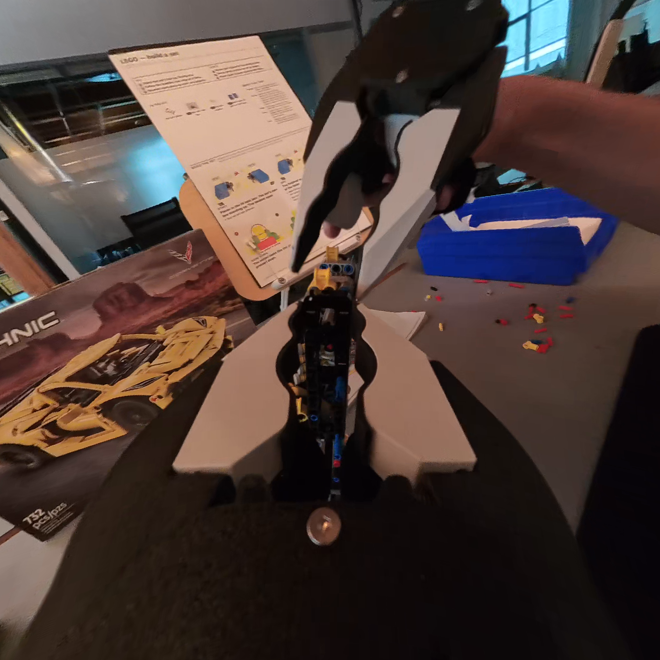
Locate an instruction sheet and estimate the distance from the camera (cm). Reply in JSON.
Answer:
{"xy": [220, 140], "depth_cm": 50.1}

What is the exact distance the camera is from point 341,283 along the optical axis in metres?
0.148

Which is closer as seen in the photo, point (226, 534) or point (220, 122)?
point (226, 534)

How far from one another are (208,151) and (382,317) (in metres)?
0.431

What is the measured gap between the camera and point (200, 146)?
48.6cm

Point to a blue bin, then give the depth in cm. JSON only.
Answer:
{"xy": [503, 245], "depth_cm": 47.7}

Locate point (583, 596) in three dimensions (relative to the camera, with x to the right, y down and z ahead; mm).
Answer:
(41, 43, 45)

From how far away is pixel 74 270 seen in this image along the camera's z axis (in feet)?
9.604

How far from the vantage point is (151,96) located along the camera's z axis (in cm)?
46.6

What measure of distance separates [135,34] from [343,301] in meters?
4.311

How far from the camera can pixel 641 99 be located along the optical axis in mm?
200

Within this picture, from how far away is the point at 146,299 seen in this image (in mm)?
389

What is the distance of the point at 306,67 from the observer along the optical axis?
3857 mm

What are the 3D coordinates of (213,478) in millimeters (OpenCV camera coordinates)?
(-25, 32, 61)

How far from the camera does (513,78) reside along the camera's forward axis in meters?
0.205

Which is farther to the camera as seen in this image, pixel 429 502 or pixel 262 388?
pixel 262 388

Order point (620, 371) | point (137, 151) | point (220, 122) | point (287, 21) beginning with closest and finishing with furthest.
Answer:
point (620, 371) < point (220, 122) < point (137, 151) < point (287, 21)

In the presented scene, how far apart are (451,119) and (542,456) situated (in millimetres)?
289

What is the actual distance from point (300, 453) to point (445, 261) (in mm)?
543
